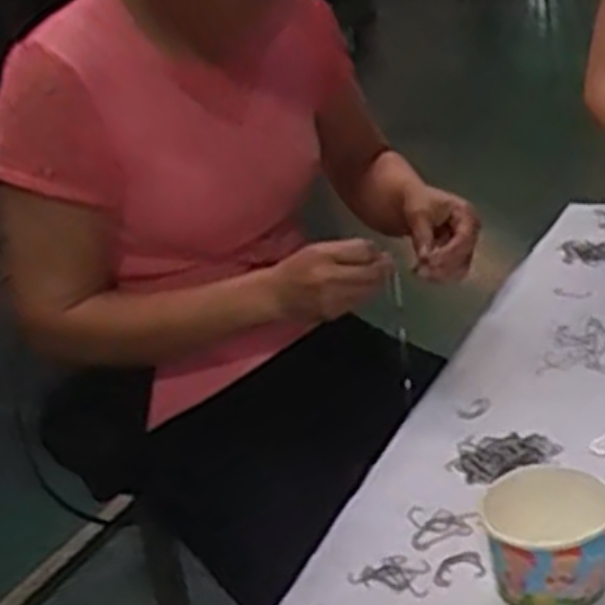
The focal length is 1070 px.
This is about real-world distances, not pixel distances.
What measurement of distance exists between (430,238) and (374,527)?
305 mm

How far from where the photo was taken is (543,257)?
4.099 ft

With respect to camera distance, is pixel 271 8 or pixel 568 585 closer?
pixel 568 585

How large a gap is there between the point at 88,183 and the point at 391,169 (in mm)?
376

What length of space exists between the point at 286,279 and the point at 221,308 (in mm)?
80

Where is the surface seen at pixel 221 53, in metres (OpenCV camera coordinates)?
(-0.077, -0.240, 1.071)

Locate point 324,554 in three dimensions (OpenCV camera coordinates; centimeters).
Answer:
(1.6, 19.5, 81.8)

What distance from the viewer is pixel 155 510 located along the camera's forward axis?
1234mm

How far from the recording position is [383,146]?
1257 mm

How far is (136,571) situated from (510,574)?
131.1 cm

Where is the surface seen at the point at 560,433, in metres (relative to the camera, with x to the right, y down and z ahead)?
(0.225, 0.114, 0.914)

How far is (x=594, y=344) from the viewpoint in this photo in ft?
3.43

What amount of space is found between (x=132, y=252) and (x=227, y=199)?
131 millimetres

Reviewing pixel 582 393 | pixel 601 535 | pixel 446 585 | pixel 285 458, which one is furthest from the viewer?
pixel 285 458

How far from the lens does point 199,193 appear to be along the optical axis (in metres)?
1.10

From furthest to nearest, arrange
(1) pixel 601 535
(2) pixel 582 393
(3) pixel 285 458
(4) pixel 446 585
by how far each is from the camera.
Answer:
(3) pixel 285 458 > (2) pixel 582 393 > (4) pixel 446 585 > (1) pixel 601 535

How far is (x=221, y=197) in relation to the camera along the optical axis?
1119 millimetres

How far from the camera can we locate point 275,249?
44.01 inches

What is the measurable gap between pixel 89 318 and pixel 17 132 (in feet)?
0.59

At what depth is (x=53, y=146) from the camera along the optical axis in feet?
3.33

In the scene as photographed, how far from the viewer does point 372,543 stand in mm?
811

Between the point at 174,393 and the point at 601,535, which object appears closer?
the point at 601,535
